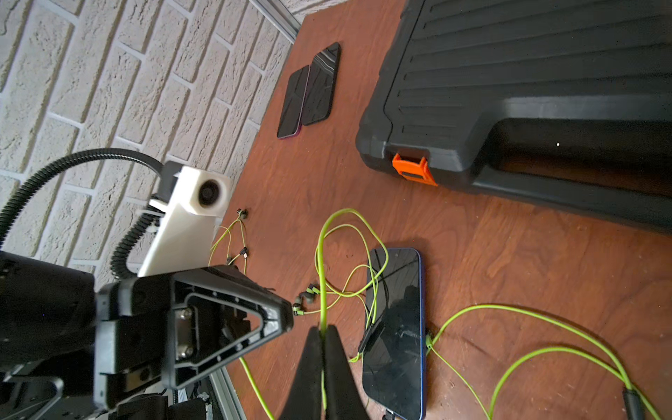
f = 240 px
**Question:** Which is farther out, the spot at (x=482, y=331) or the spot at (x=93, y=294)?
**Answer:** spot at (x=482, y=331)

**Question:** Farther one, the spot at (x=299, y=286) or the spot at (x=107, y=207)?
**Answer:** spot at (x=107, y=207)

